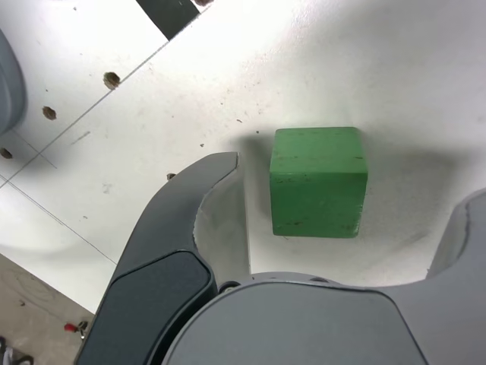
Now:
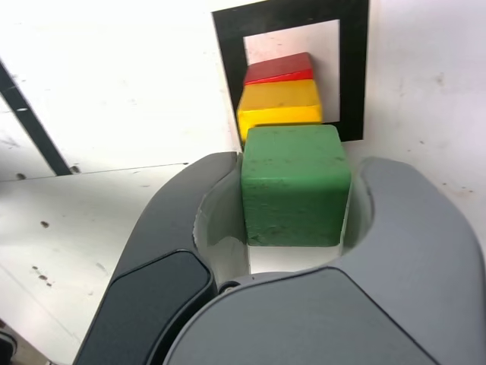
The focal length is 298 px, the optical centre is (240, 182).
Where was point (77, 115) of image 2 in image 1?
out of view
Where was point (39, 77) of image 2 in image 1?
out of view
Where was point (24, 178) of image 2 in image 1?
[117, 80]
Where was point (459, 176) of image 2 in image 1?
out of view
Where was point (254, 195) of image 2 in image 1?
moved
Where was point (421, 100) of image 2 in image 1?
out of view
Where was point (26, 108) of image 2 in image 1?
out of view
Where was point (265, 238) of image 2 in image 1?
moved
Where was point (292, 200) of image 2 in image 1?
moved
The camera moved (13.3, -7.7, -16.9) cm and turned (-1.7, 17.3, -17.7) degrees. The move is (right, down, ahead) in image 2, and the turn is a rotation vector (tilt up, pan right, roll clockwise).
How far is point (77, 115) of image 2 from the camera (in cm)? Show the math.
Same point in image 1: out of view, so can't triangulate
Depth by eye ≈ 24.8 cm
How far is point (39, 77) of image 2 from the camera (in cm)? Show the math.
Same point in image 1: out of view, so can't triangulate
Depth by eye ≈ 23.1 cm
